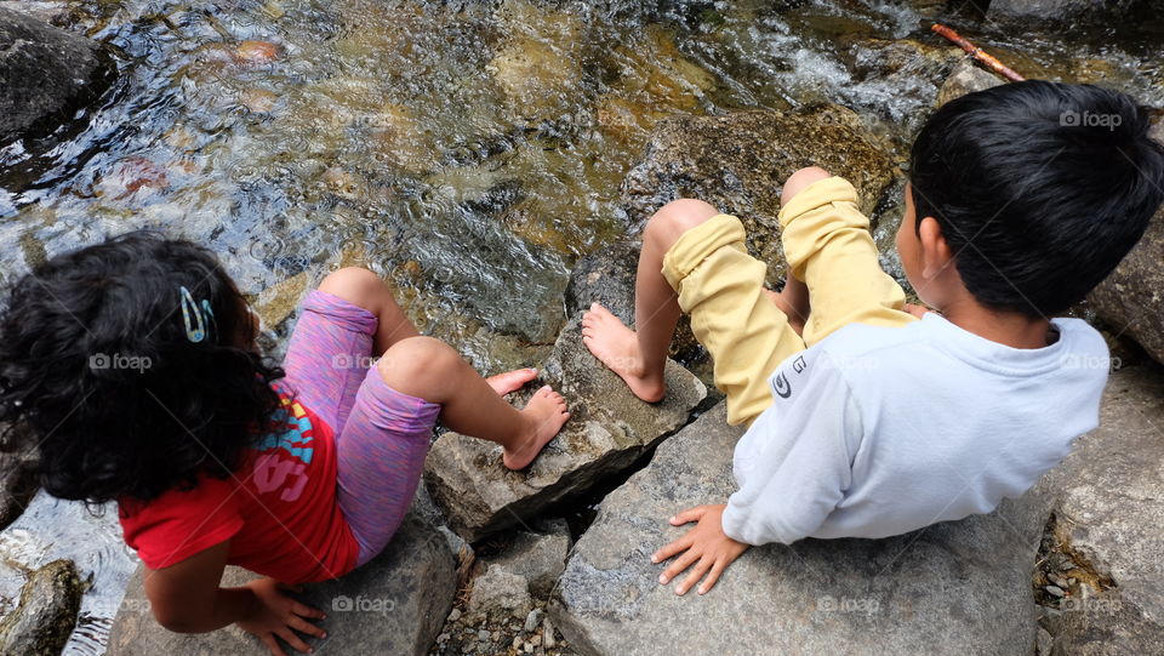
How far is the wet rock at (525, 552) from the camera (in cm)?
241.2
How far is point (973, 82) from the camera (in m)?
4.04
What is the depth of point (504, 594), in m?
2.26
